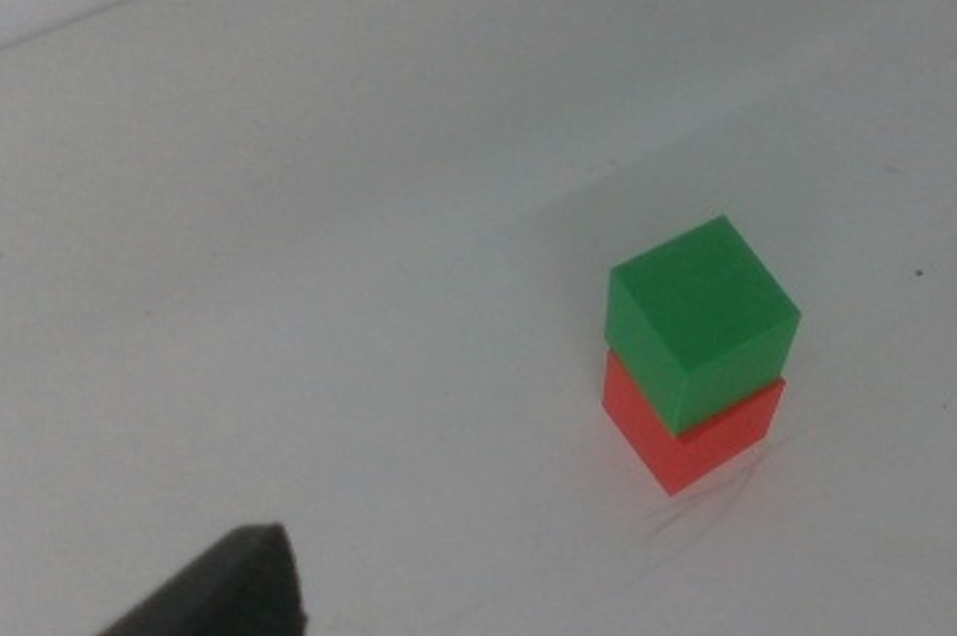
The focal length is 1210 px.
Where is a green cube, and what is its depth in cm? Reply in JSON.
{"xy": [704, 319], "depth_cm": 41.6}
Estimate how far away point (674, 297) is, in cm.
41.9
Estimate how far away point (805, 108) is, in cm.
61.8
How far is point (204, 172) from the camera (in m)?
0.581
